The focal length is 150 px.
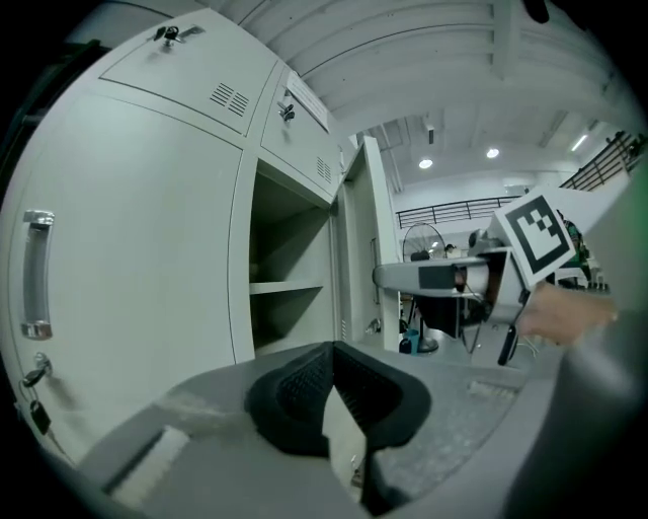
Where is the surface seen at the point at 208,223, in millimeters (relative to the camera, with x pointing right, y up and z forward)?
(-143, 48, 151)

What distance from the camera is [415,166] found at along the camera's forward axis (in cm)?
463.9

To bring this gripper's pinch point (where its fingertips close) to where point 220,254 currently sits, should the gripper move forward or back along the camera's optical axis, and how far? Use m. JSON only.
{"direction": "forward", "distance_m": 0.053}

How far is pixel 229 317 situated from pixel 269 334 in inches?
18.26

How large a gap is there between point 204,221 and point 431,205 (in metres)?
6.802

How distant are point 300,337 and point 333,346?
439 millimetres

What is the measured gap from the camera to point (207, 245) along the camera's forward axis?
5.89 inches

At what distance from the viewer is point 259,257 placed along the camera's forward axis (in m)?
0.630

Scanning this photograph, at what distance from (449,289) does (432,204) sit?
22.158ft

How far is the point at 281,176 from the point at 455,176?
731.1 cm

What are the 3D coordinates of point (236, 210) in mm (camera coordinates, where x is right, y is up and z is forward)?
(-125, 73, 184)

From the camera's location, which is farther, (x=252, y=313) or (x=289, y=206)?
(x=252, y=313)

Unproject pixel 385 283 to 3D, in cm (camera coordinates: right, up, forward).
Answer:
(5.5, -1.9, 14.2)

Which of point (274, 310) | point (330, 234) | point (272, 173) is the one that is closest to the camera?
point (272, 173)

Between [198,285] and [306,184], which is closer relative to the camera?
[198,285]

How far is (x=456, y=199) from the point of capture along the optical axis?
177.66 inches

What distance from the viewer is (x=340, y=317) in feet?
1.304

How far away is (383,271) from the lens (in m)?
0.143

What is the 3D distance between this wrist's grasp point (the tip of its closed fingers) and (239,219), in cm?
18.9

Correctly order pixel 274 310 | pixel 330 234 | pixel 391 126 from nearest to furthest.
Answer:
1. pixel 330 234
2. pixel 274 310
3. pixel 391 126

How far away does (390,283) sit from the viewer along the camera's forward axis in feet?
0.450

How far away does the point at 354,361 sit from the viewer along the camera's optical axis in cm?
8.0

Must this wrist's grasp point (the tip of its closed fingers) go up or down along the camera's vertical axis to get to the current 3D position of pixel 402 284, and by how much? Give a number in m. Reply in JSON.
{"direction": "up", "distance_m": 0.035}

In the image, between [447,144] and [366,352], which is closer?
[366,352]

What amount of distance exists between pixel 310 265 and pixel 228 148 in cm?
36.3

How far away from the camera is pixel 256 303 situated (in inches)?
24.45

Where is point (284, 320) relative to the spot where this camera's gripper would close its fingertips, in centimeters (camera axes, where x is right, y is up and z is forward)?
(-17.1, -15.6, 41.9)
